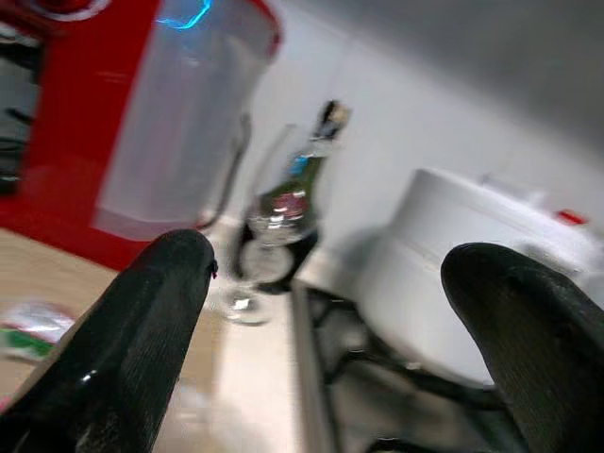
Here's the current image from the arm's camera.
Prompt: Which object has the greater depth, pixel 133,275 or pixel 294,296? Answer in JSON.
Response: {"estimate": "pixel 294,296"}

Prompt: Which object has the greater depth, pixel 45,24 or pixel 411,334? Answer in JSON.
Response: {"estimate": "pixel 411,334"}

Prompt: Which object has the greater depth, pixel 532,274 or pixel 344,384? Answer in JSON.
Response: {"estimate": "pixel 344,384"}

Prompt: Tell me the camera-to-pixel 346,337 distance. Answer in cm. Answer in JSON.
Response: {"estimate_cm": 42.9}

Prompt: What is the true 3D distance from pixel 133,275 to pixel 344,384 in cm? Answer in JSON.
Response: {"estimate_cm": 30.9}

